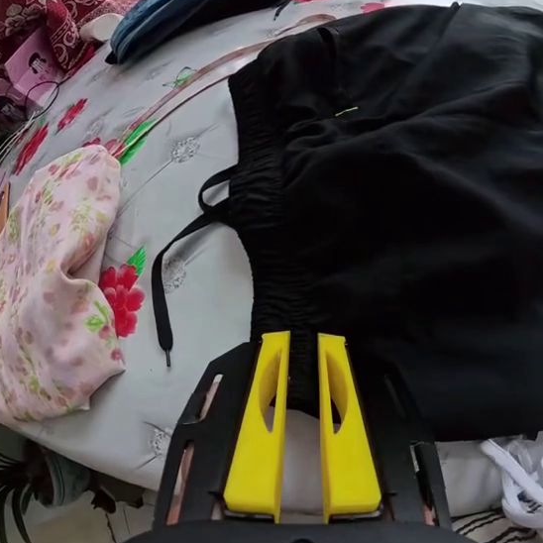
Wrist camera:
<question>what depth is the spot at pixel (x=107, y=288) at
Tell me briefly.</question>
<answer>Estimated at 28.8 cm.</answer>
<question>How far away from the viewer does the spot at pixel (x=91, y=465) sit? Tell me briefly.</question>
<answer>That's 24.9 cm.</answer>
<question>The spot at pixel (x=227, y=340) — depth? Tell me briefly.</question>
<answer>Approximately 21.9 cm.</answer>
